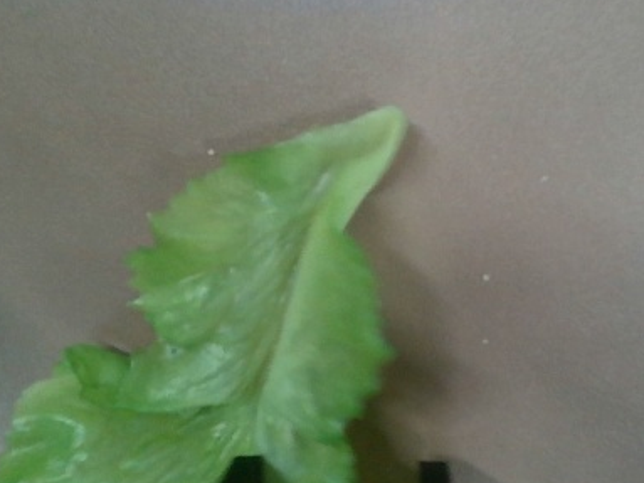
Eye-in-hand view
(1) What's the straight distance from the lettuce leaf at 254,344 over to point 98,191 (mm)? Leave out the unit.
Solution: 54
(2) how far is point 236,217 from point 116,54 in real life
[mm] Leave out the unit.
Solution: 46
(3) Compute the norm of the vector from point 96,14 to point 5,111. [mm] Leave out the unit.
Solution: 33
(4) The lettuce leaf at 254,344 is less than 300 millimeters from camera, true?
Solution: yes
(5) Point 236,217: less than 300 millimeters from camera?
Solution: yes
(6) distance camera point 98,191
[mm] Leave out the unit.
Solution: 159
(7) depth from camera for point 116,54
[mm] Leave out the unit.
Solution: 149
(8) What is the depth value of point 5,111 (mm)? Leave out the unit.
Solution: 160
